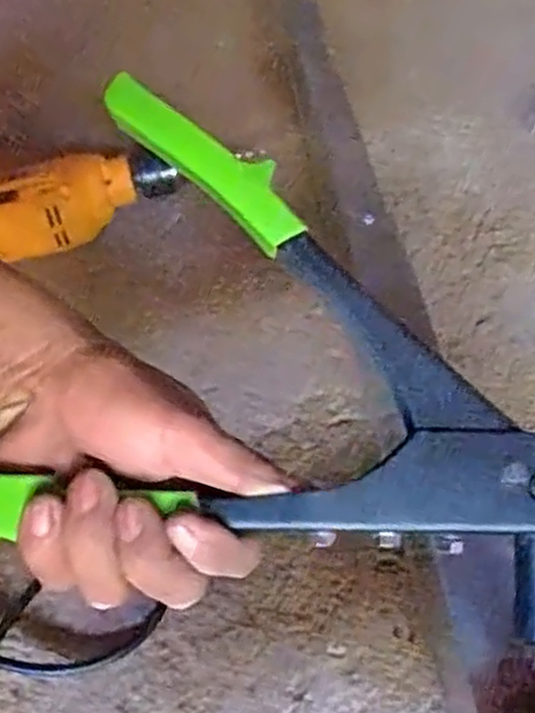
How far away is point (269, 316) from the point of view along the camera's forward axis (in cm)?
59.4

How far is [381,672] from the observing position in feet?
1.331

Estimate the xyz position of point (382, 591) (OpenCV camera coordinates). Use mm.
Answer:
(66, 134, 435)

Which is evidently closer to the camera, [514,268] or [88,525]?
[88,525]

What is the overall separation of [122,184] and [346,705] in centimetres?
46.9

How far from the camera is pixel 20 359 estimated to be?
0.302 m

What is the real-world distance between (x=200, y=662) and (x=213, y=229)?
1.226 feet

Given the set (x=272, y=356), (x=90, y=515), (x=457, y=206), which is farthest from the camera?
(x=457, y=206)

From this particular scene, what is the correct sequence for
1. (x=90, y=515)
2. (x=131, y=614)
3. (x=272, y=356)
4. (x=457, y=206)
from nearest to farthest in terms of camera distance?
(x=90, y=515) < (x=131, y=614) < (x=272, y=356) < (x=457, y=206)

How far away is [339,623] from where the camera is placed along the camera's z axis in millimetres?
428

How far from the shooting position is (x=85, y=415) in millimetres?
293

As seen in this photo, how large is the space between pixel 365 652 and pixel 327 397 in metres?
0.179

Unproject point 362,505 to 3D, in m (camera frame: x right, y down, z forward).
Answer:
(0.036, 0.056, 0.288)

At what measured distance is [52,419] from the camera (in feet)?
0.977

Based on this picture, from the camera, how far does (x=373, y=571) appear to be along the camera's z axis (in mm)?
444

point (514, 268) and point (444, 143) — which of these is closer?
point (514, 268)

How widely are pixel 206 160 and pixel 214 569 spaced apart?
0.160 meters

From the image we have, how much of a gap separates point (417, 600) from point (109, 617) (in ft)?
0.583

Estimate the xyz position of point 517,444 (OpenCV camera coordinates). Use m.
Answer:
(0.095, 0.033, 0.289)

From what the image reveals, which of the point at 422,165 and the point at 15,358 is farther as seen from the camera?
the point at 422,165

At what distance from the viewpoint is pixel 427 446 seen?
0.291 meters

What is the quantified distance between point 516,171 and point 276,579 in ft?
1.381

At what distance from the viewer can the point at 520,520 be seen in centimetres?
28.5
